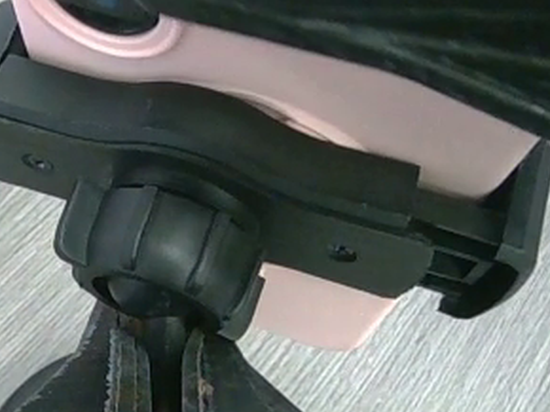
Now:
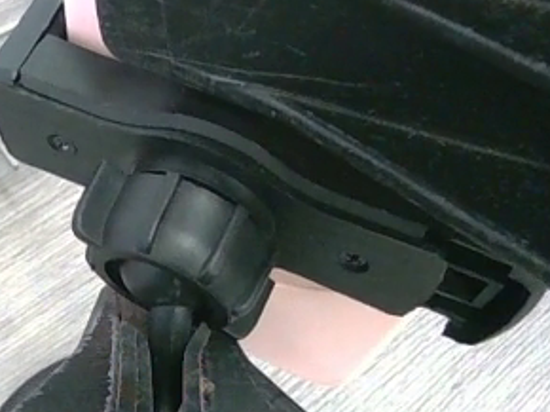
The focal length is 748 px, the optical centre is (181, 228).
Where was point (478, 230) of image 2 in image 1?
moved
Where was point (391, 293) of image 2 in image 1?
moved
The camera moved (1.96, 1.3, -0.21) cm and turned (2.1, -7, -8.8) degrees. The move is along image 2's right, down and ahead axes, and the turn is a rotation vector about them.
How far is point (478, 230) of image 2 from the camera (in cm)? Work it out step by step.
In image 1: it moved, so can't triangulate
Depth by eye ≈ 8.5 cm
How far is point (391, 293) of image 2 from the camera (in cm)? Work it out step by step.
In image 1: it moved, so can't triangulate
Depth by eye ≈ 11.8 cm
